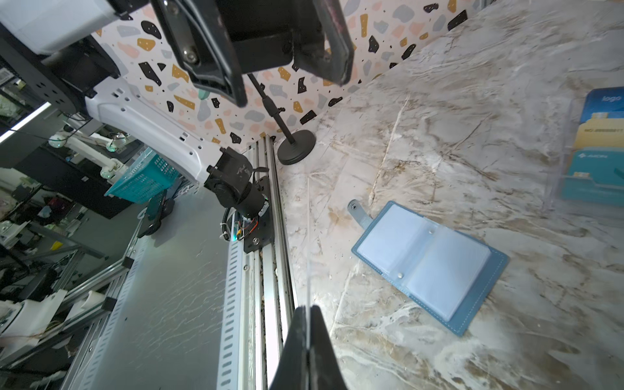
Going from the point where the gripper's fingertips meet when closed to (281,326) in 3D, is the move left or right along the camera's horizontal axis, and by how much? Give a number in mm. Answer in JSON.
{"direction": "left", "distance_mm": 38}

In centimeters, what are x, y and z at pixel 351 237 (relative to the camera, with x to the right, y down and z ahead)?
(7.3, 6.8, 35.9)

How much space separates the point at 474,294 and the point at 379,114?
389 mm

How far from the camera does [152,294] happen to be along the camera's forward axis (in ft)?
1.69

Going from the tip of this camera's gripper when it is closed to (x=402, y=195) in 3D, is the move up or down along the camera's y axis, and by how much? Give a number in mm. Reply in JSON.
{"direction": "up", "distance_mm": 47}

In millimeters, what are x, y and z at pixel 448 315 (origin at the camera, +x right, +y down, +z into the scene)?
(153, 124, 237)

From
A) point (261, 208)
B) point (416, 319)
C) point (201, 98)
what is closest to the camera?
point (416, 319)

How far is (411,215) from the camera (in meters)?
0.33

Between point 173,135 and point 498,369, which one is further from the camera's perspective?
point 173,135

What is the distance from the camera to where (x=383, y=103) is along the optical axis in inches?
20.97

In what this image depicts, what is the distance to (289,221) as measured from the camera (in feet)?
1.47

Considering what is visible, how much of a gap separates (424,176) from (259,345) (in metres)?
0.36

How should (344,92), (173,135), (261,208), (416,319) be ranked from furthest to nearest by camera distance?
(344,92)
(261,208)
(173,135)
(416,319)

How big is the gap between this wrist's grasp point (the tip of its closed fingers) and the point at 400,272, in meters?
0.23

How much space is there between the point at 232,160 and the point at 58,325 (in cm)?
69.3

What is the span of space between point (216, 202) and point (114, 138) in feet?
2.48

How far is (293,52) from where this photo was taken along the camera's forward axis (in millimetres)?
149

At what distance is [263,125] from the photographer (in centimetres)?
71.9

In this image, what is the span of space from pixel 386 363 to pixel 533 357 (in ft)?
0.43

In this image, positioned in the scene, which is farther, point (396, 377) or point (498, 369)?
point (396, 377)

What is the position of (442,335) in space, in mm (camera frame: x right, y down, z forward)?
(146, 144, 235)

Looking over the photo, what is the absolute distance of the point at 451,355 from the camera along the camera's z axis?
8.78 inches

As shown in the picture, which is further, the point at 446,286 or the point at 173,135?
the point at 173,135

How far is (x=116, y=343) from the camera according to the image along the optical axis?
0.47 metres

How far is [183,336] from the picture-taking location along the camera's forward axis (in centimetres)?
39.9

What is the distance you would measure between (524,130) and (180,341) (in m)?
0.65

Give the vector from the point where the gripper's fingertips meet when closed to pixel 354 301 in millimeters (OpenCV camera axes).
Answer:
(65, 88, 204)
